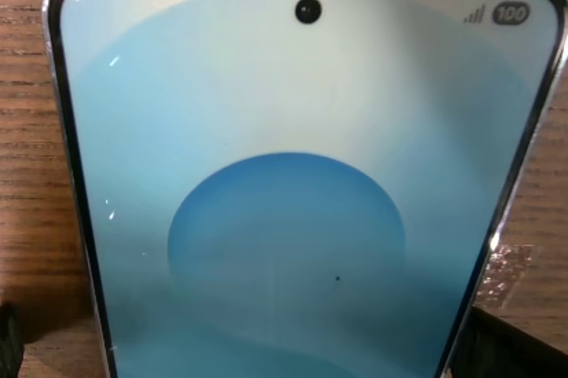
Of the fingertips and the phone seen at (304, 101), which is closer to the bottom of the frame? The fingertips.
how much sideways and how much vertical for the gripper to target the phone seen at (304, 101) 0.010 m right and 0.053 m up.
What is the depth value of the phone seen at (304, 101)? 0.064 m.
